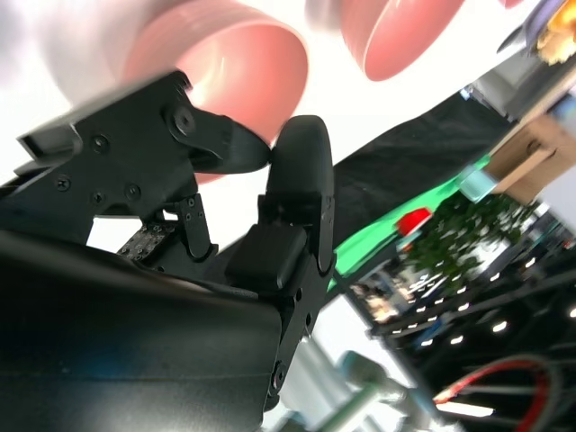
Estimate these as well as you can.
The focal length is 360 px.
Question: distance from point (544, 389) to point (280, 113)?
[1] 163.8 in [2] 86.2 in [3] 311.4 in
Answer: 1

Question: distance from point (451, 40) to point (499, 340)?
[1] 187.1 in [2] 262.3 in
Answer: 1

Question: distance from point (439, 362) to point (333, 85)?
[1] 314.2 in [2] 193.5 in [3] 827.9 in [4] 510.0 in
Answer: 2

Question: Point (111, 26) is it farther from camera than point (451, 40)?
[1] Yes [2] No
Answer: 2

